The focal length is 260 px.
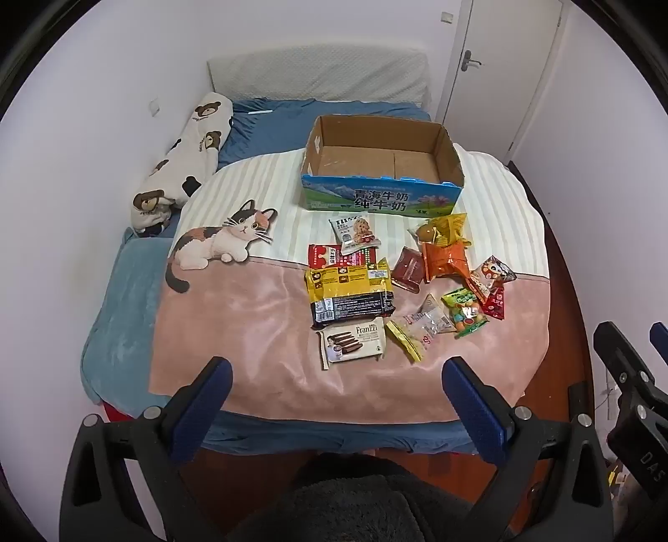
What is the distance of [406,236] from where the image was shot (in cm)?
42.4

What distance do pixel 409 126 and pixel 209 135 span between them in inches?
32.85

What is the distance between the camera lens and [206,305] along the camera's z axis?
0.390 metres

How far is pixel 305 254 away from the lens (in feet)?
1.395

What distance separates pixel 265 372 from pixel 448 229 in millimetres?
375

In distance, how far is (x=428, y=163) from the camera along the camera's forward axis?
504mm

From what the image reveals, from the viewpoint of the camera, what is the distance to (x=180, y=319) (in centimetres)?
37.8

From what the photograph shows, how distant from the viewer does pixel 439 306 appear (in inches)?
14.44

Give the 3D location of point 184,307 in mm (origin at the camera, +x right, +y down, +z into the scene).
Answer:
(-262, 44, 385)

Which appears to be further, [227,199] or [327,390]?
[227,199]

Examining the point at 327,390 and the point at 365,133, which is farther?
the point at 365,133

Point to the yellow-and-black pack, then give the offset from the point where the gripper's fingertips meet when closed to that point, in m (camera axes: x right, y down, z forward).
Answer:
(350, 290), offset (0.020, -0.022, 0.249)

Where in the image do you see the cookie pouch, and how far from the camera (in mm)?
(355, 230), 428 mm

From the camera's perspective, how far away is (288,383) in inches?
13.92

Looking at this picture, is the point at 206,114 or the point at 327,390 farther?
the point at 206,114

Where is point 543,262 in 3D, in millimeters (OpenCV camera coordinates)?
(407, -39, 382)

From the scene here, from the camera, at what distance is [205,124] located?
876mm

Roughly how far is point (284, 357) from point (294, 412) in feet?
0.288

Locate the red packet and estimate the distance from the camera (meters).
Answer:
(324, 255), 0.421 meters

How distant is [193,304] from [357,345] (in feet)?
0.919
